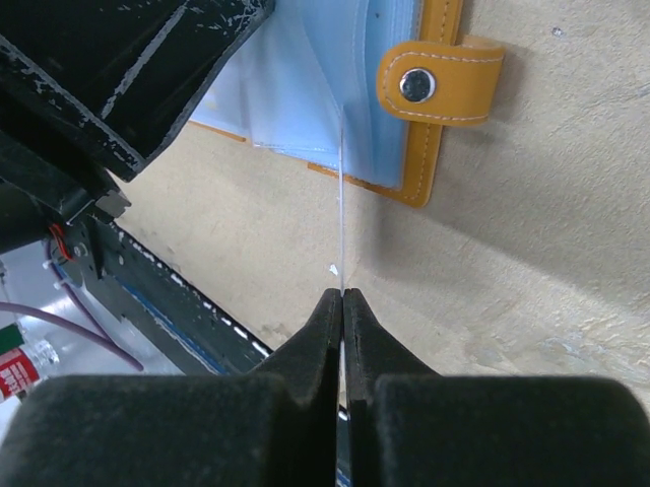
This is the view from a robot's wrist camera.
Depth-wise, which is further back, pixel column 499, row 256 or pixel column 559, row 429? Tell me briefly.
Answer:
Pixel column 499, row 256, by depth.
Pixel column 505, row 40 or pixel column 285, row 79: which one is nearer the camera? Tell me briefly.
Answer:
It looks like pixel column 505, row 40 is nearer.
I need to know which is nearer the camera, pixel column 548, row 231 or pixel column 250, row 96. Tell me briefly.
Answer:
Pixel column 548, row 231 is in front.
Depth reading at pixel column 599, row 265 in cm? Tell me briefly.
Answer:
That's 13.7 cm.
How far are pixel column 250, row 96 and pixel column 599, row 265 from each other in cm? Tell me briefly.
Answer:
I get 14.8 cm.
